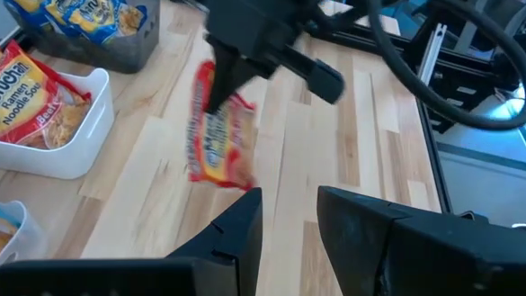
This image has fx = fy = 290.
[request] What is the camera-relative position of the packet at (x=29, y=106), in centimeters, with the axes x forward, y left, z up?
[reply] (34.4, 27.9, 5.2)
